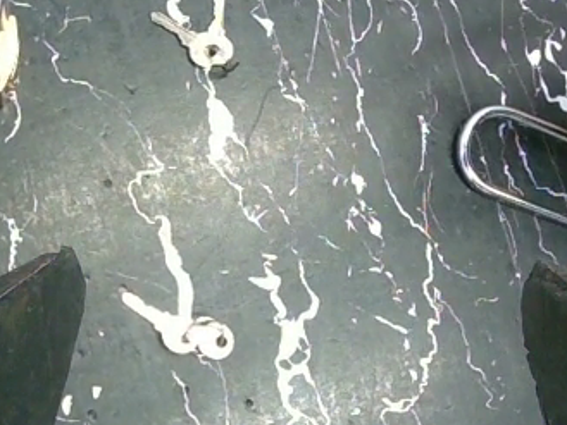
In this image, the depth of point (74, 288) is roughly 149 mm.
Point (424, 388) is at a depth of 343 mm.
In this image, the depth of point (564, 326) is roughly 124 mm.
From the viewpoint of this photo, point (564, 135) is 377 mm away.
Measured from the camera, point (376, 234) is 343 mm away.
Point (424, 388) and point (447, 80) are 148 mm apart.
